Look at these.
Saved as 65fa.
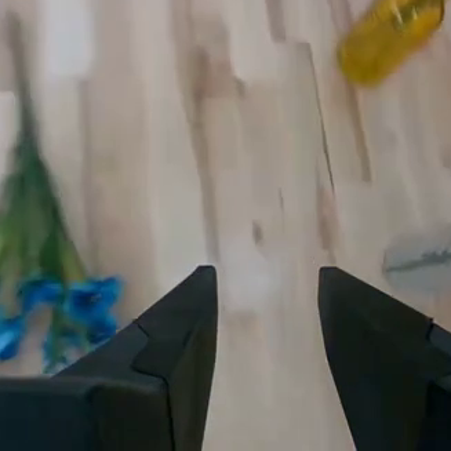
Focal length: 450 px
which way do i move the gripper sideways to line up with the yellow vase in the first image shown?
right

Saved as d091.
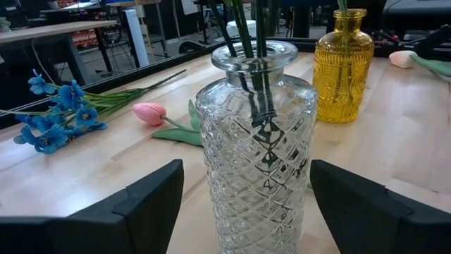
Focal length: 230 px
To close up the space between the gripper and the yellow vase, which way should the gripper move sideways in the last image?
right

